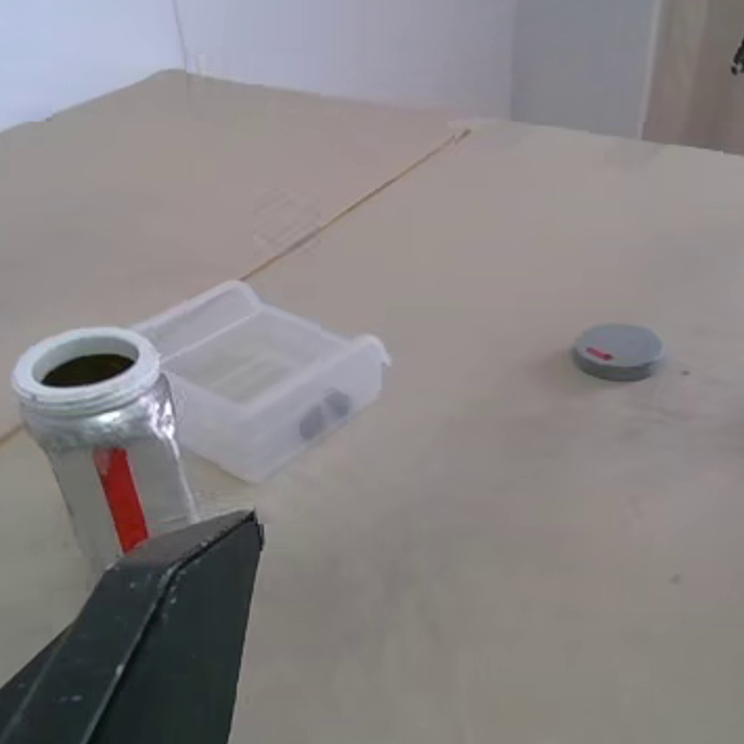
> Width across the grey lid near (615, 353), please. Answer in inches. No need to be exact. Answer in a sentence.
The true width of the grey lid near (615, 353) is 2 inches.
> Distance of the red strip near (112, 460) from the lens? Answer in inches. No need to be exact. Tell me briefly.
The red strip near (112, 460) sits 10 inches from the camera.
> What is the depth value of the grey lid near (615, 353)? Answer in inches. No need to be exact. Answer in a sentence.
The camera's distance to the grey lid near (615, 353) comes out to 17 inches.
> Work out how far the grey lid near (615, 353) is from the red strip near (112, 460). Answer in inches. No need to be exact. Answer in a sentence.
The actual distance between the grey lid near (615, 353) and the red strip near (112, 460) is close to 11 inches.
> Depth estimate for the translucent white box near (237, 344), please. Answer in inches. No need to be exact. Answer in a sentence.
Looking through the camera, the translucent white box near (237, 344) is about 17 inches away.
